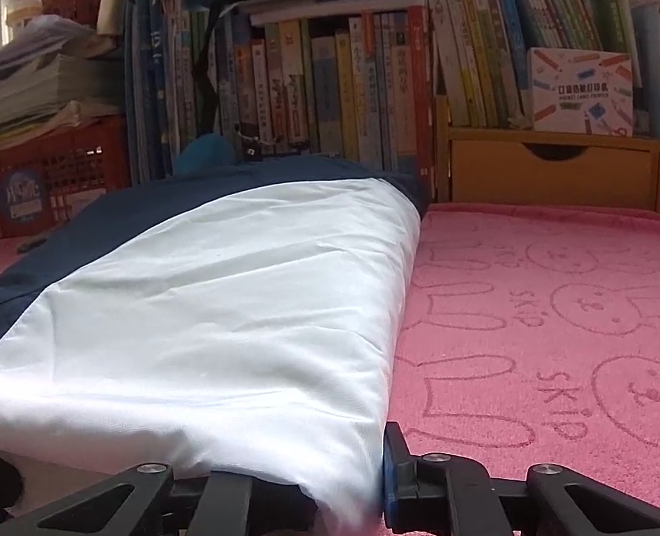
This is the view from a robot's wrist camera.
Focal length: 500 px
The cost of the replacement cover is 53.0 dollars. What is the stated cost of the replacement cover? The stated cost of the replacement cover is 53.0 dollars.
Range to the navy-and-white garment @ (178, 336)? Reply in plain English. The navy-and-white garment @ (178, 336) is at a depth of 156mm.
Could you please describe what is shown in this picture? The picture shows a white and dark blue cloth item lying on a pink surface patterned with rabbit outlines, with black gripper parts in the foreground and books, a red basket and a wooden drawer behind.
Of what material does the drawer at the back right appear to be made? Wood, or a wood-like material
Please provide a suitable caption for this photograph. A gripper is positioned at the edge of a white and navy fabric item in front of a row of books.
